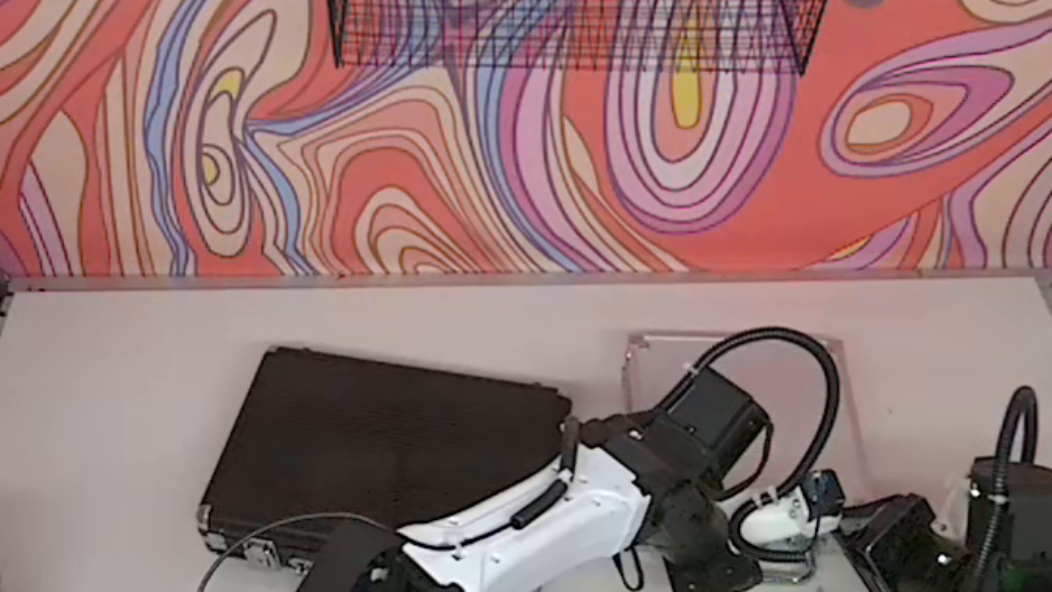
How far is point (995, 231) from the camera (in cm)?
123.6
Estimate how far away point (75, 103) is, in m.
1.087
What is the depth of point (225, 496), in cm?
97.7
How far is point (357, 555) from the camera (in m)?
0.609
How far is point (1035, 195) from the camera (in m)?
1.192
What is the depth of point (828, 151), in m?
1.150
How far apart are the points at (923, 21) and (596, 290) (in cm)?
41.9
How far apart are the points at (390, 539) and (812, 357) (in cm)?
37.0
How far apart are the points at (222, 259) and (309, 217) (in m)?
0.114
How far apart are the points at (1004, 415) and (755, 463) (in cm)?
17.0
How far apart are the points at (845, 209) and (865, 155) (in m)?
0.070
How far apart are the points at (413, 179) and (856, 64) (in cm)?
44.1
